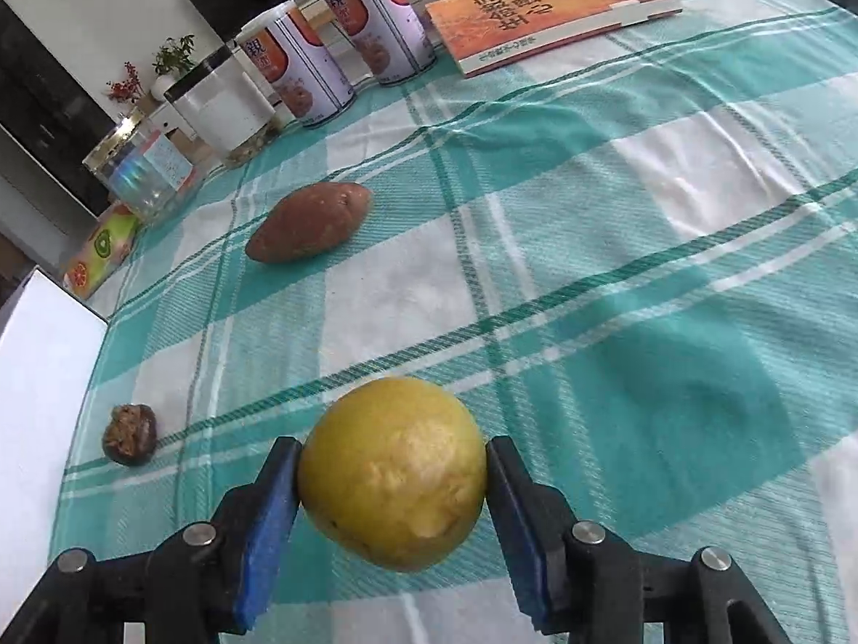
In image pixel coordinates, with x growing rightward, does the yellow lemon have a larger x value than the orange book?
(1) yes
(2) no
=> 2
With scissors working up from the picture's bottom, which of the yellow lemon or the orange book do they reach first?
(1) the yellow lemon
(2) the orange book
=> 1
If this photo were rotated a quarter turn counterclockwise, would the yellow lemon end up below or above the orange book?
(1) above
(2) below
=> 2
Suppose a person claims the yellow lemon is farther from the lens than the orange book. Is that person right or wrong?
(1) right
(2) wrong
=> 2
